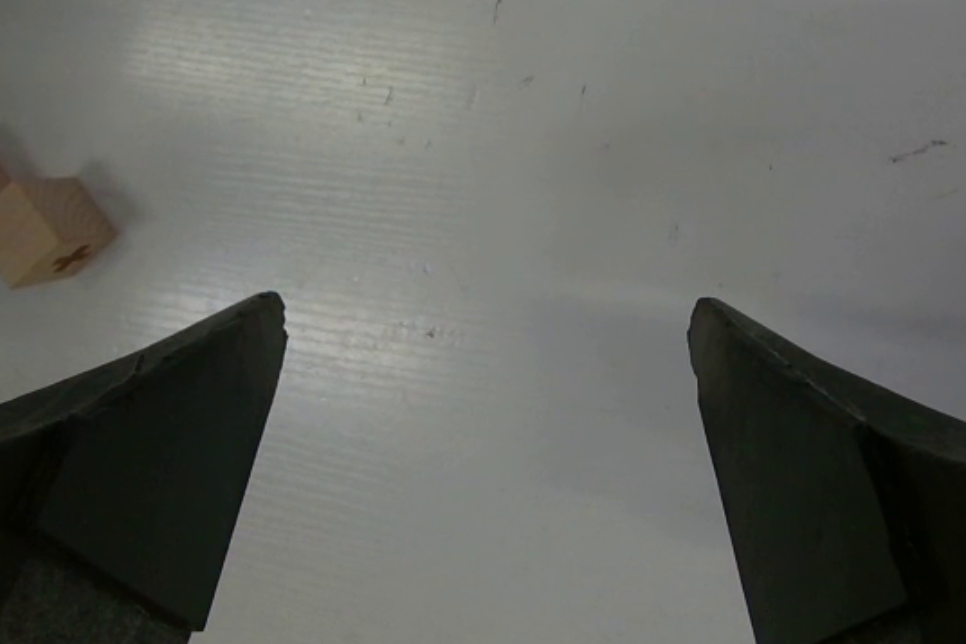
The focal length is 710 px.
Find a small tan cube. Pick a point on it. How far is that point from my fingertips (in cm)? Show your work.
Where the fingertips would meet: pixel (484, 311), depth: about 14.9 cm
Small tan cube: pixel (40, 231), depth: about 25.3 cm
Ahead = object depth - fingertip depth = 25.3 - 14.9 = 10.4 cm
Right of the fingertips: about -16.4 cm
Down from the fingertips: about -1.5 cm
Straight-line distance = sqrt(ahead^2 + right^2 + down^2) = sqrt(10.4^2 + (-16.4)^2 + (-1.5)^2) = 19.5 cm
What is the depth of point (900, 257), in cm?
23.6
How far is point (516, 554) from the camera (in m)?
0.266
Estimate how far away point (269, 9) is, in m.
0.263
